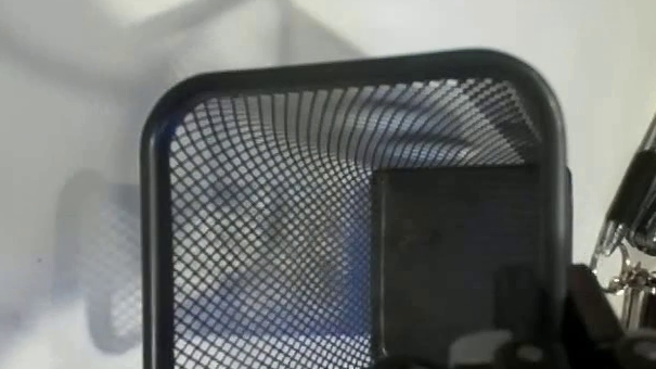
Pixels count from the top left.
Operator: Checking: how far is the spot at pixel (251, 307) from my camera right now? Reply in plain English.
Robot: In camera coordinates, the spot at pixel (251, 307) has a depth of 24.9 cm.
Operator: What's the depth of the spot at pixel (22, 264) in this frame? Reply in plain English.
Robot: Seen from the camera, the spot at pixel (22, 264) lies at a depth of 23.0 cm.
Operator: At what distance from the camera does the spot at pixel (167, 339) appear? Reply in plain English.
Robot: The camera is separated from the spot at pixel (167, 339) by 22.9 cm.
